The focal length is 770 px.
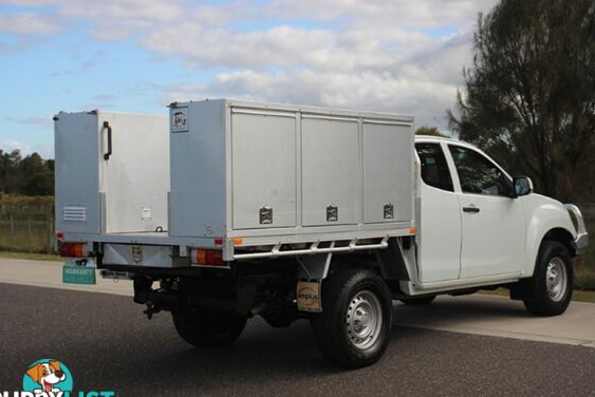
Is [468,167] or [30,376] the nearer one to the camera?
[30,376]

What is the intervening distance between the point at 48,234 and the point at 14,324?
40.8 ft

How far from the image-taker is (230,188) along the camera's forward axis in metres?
6.23

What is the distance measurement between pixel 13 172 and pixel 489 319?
64.9 meters

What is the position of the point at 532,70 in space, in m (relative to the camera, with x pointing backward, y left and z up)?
(-31.34, -9.60, 5.26)

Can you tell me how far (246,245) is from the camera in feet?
20.5

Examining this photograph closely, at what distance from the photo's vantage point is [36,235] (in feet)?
74.4

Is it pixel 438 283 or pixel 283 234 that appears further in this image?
pixel 438 283

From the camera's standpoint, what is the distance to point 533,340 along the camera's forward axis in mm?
8360

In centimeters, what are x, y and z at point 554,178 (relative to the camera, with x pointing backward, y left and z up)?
(-2990, -1004, 76)

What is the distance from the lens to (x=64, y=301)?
476 inches

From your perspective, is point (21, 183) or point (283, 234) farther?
point (21, 183)

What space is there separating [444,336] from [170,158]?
4.00m

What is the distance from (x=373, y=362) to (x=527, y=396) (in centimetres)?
159

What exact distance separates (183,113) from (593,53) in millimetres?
27529

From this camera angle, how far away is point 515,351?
25.8ft

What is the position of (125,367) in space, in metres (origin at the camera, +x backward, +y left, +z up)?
(-7.52, 1.67, -1.65)

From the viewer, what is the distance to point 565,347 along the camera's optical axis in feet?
26.1

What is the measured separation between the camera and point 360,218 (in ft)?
24.0

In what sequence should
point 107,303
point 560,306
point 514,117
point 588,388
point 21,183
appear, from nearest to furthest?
point 588,388 → point 560,306 → point 107,303 → point 514,117 → point 21,183

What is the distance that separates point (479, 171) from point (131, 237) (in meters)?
4.33

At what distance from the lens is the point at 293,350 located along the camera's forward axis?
8252mm

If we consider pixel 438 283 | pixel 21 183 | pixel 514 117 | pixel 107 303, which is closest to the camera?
pixel 438 283
